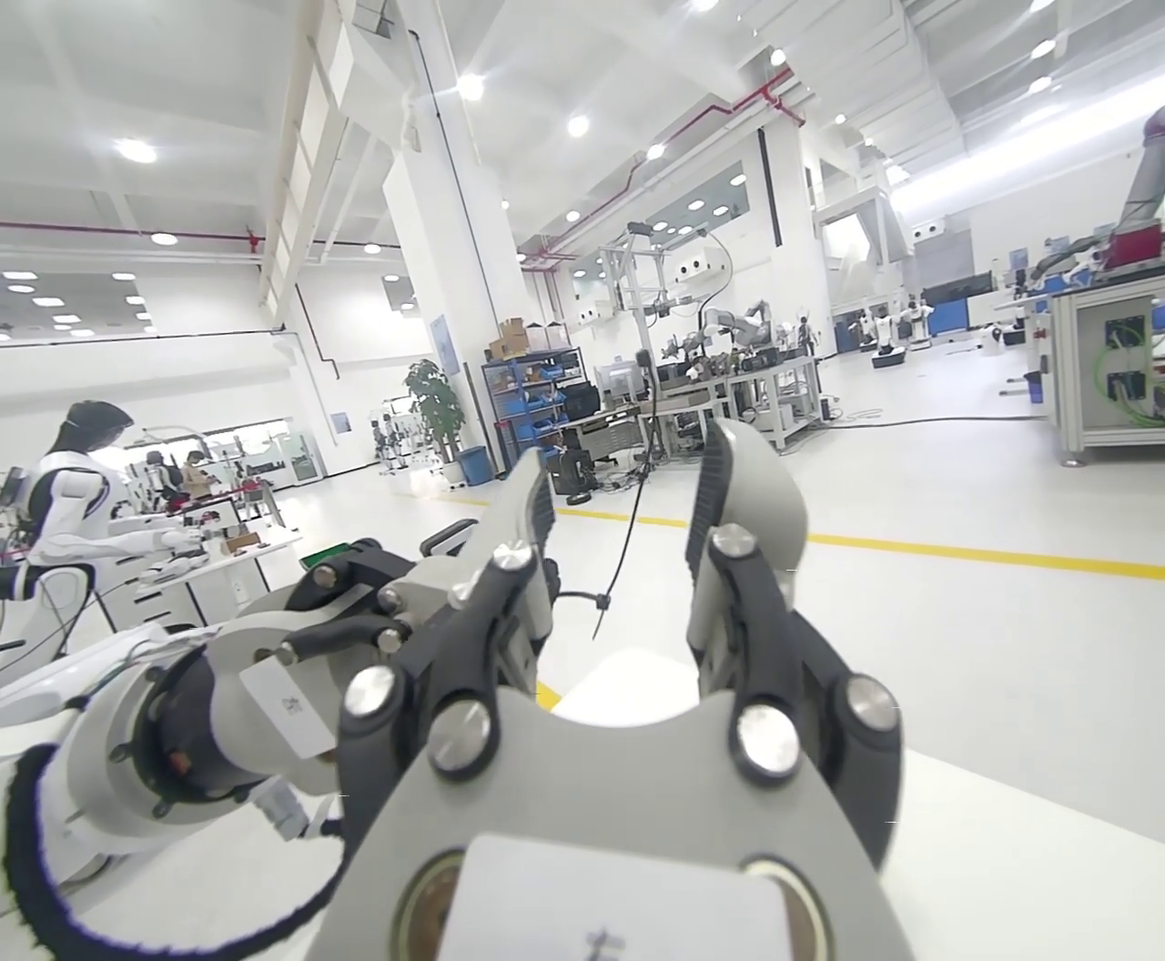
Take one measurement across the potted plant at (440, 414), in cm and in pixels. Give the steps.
Real size ≈ 128.8 cm
Opposite edges: (412, 365), (459, 446)
Size in pixels = √((459 - 412)² + (446 - 365)²) = 94 px
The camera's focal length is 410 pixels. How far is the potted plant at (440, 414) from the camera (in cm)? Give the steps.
Distance from the camera = focal length × real size / size in pixels = 410 × 128.8 / 94 = 561.8 cm
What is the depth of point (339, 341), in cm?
647.2
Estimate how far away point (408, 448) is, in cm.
636.9
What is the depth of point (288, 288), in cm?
610.2
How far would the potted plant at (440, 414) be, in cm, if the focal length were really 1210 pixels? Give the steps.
Distance from the camera = focal length × real size / size in pixels = 1210 × 128.8 / 94 = 1658.0 cm
